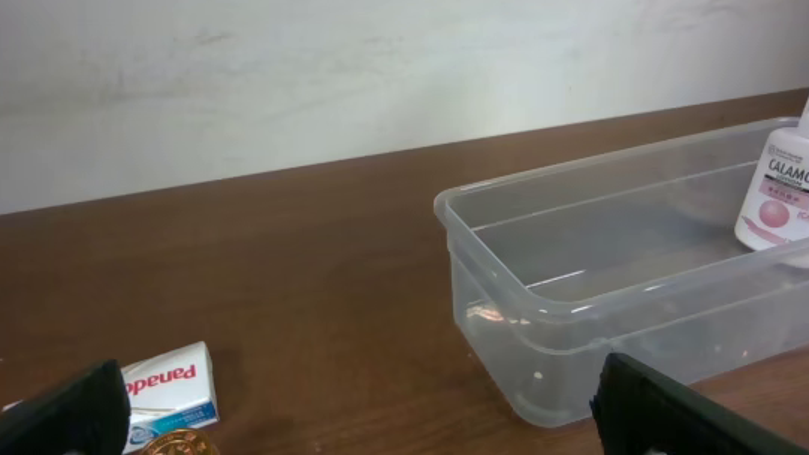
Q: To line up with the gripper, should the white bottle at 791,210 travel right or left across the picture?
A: left
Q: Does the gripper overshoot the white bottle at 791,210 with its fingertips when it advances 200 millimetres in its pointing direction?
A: No.
